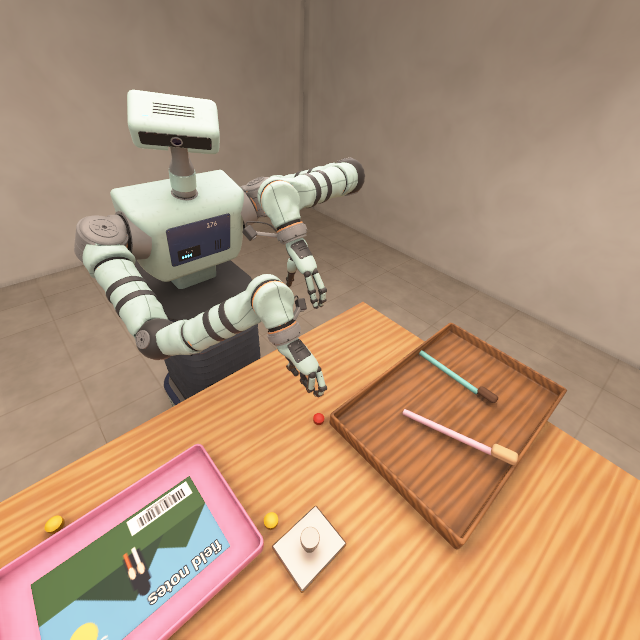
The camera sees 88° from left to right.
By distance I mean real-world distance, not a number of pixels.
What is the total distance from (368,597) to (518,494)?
387mm

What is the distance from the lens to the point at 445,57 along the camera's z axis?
2.147 meters

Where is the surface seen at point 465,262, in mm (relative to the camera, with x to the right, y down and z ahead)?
(1160, -458, 2624)

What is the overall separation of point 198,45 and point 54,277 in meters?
2.036

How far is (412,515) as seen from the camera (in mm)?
669

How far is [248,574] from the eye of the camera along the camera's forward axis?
583 millimetres

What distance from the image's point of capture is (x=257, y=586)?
571 mm

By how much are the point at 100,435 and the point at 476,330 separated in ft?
7.457

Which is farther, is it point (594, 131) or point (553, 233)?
point (553, 233)

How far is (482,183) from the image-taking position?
2290 mm

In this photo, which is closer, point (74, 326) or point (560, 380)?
point (560, 380)

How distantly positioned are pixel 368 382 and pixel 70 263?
2.745 metres

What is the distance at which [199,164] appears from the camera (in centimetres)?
285.7

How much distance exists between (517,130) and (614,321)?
1323mm

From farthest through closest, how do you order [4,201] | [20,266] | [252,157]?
[252,157] > [20,266] > [4,201]

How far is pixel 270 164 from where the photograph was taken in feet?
10.888

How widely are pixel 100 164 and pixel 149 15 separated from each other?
101.8 cm

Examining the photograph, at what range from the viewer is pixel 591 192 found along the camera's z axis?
1.875 meters

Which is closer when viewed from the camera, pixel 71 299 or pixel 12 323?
pixel 12 323

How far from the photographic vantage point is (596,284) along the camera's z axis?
2.035 m

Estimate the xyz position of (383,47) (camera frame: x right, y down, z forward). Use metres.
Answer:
(0.467, -2.003, 2.420)

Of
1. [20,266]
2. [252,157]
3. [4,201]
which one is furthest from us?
[252,157]

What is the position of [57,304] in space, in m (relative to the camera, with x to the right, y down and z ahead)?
(-1.803, -0.106, 2.261)
